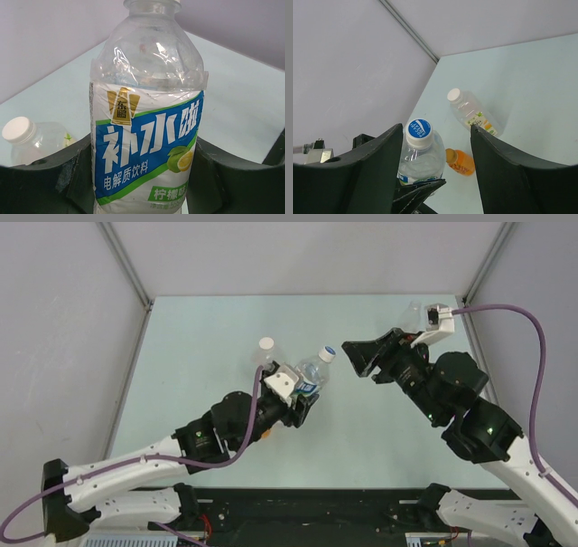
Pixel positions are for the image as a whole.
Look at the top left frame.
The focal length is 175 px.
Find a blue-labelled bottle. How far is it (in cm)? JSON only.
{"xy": [147, 147], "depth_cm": 8.5}
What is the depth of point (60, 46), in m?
0.630
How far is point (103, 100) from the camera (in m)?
0.083
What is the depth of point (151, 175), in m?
0.088
